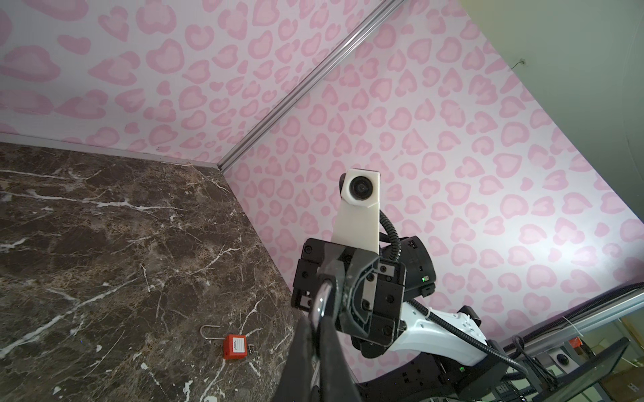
What depth would a depth sensor at the camera report for point (x=443, y=228)? Answer: ~0.730 m
What depth would a depth sensor at the camera report for point (x=96, y=97)? Answer: ~0.432 m
What depth would a depth sensor at the camera report for point (x=391, y=71)? Answer: ~0.740 m
What depth would a depth sensor at the camera report for point (x=94, y=303)? Answer: ~0.345 m
What depth would a depth sensor at the camera report for point (x=141, y=352)? Answer: ~0.358 m
What depth would a depth sensor at the camera report for point (x=469, y=129)? Answer: ~0.696 m
